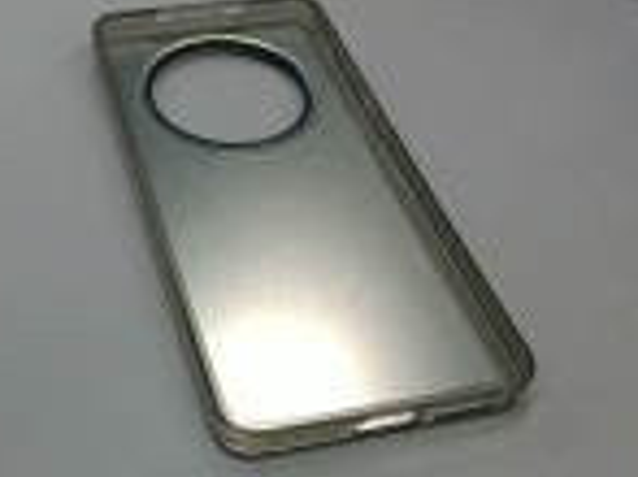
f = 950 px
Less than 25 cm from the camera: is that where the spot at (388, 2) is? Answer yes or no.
No
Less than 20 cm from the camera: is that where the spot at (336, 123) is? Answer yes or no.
No
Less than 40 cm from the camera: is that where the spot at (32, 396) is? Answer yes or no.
Yes
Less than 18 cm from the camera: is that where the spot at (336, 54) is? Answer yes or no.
No
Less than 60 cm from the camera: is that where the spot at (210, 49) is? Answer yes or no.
Yes
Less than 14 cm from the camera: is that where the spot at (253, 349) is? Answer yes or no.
No
